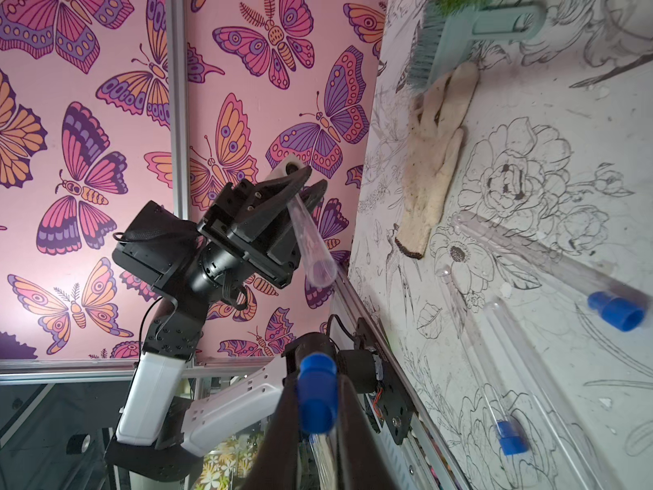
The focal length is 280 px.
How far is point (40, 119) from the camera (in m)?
0.55
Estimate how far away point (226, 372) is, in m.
0.77
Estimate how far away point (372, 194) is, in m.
0.53
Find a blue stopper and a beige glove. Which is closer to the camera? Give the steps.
Blue stopper: at (317, 398), depth: about 8.2 cm
Beige glove: at (437, 169), depth: about 31.6 cm
Depths: 8.2 < 31.6
Closer: blue stopper
